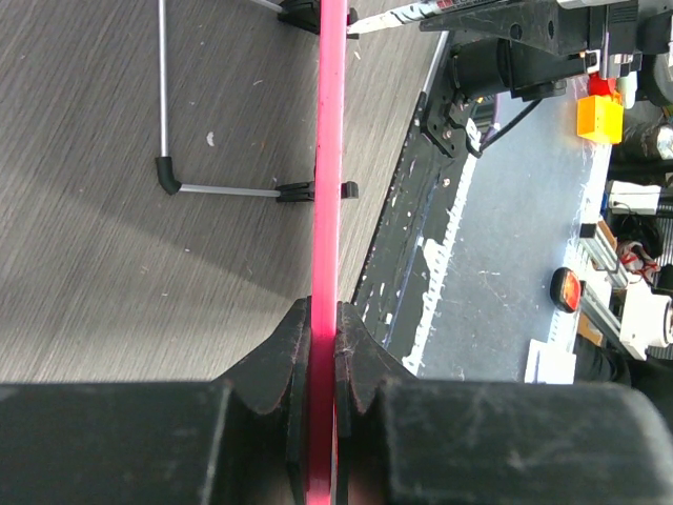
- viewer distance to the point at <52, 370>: 10 inches.
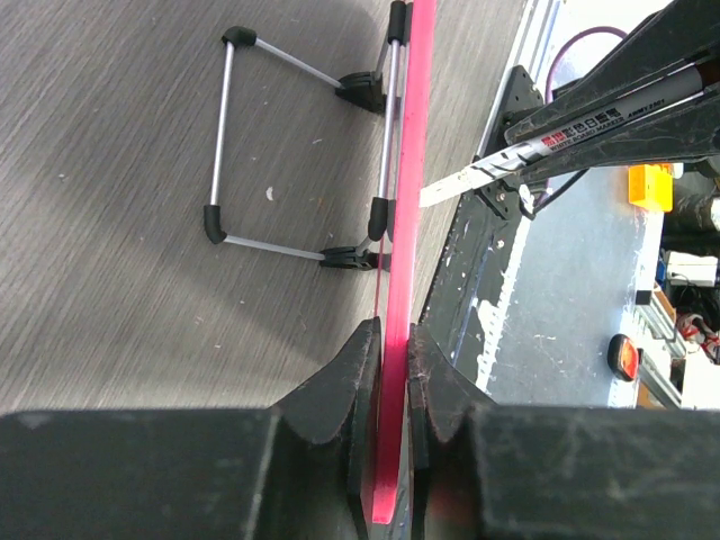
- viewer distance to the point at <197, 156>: 13 inches.
